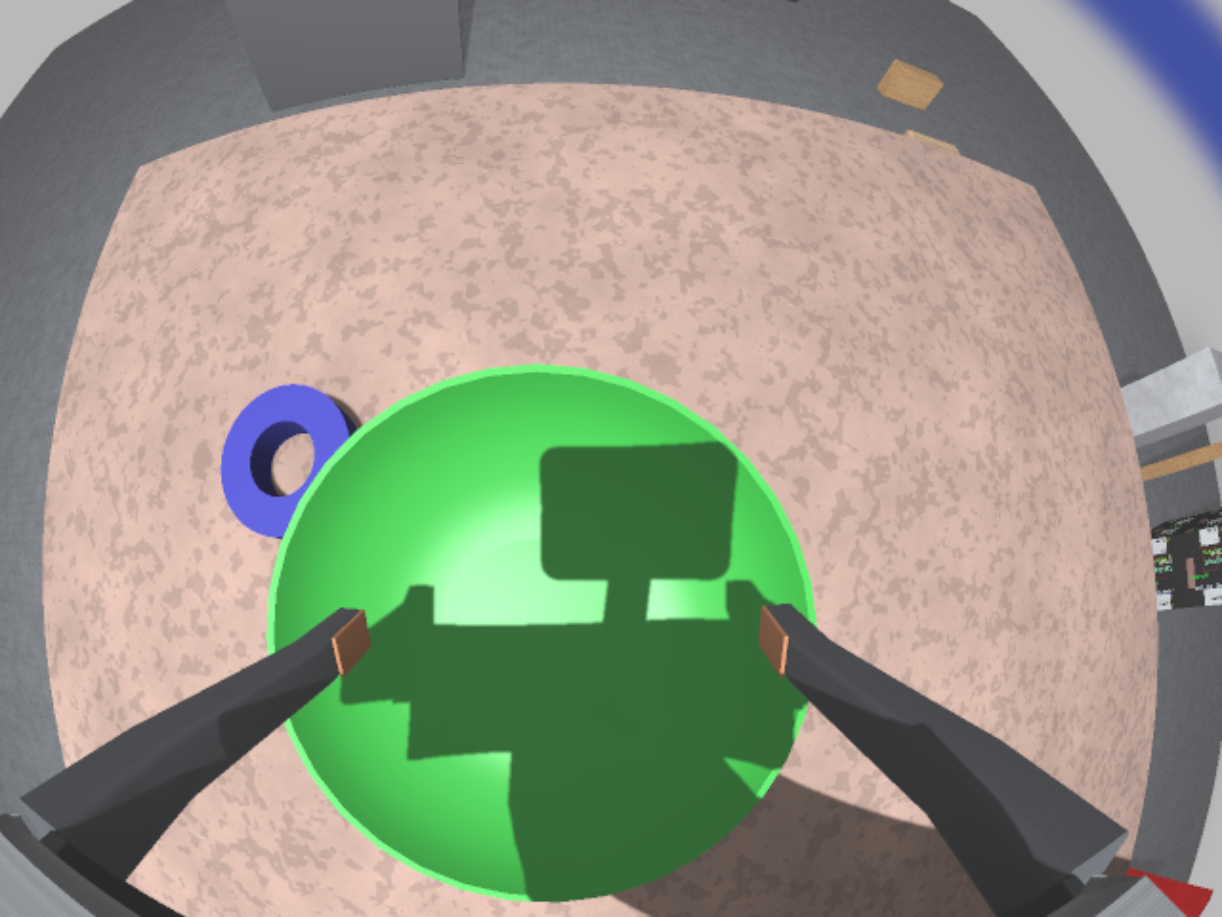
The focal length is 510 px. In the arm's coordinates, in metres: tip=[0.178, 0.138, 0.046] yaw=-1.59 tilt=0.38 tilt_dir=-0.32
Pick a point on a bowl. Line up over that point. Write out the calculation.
Bowl: at (543, 633)
Spot straight below the gripper: (552, 617)
Offset right in the picture: about -0.004 m
Offset up in the picture: about -0.006 m
Picture right, in the arm's axes = (cos(yaw), sin(yaw)) = (cos(-1.59), sin(-1.59)) = (-0.019, -1.000)
Picture up, in the arm's axes = (-sin(yaw), cos(yaw)) = (1.000, -0.019)
Move = offset right * picture right + offset up * picture up = -0.004 * (-0.019, -1.000) + (-0.006) * (1.000, -0.019) = (-0.006, 0.004) m
New position = tip + move = (0.178, 0.138) + (-0.006, 0.004) = (0.172, 0.142) m
Length of the move = sqrt((-0.006)^2 + 0.004^2) = 0.007 m
Already lined up (within 0.02 m)? 0.007 < 0.02, so yes
